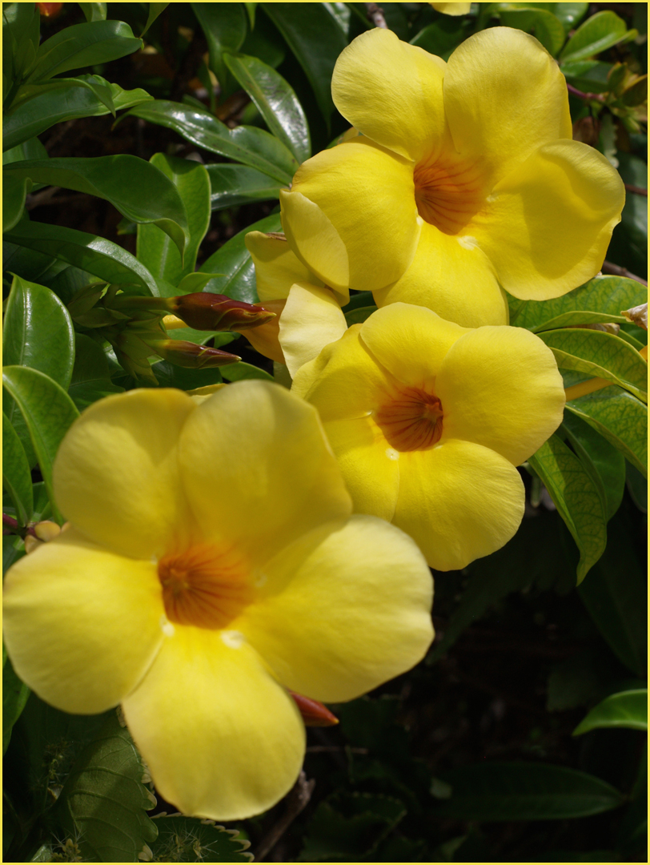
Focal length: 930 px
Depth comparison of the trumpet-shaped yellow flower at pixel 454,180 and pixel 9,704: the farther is the trumpet-shaped yellow flower at pixel 454,180.
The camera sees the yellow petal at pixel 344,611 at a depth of 0.212 m.
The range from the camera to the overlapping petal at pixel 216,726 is 0.203 m.
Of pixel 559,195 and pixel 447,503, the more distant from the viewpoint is pixel 559,195.
